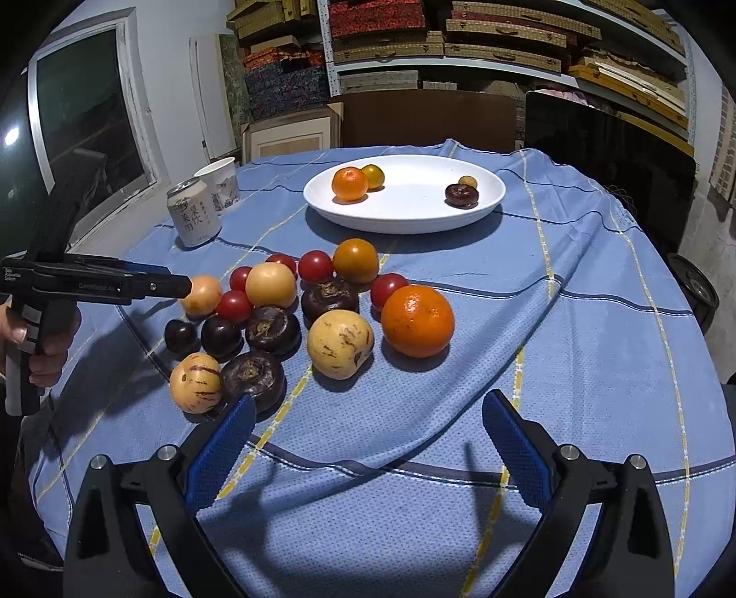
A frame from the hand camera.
(1) Moving straight at a fixed speed, which of the paper cup at (221, 179) or the round maroon fruit at (384, 285) would take the camera more seconds to touch?
Solution: the paper cup
(2) To bring the camera into contact with one of the paper cup at (221, 179) or the orange at (417, 318), which needs more travel?
Solution: the paper cup
(3) If the round maroon fruit at (384, 285) were nudged slightly leftward in the image, would it get farther sideways from the paper cup at (221, 179)?
Solution: no
(4) For someone opposite the camera, to bring the orange at (417, 318) closer to the paper cup at (221, 179), should I say move it to your left or right?
Solution: right
(5) In pixel coordinates where y counts downward from the top row, which of the paper cup at (221, 179) or the round maroon fruit at (384, 285) has the smaller y value?
Solution: the paper cup
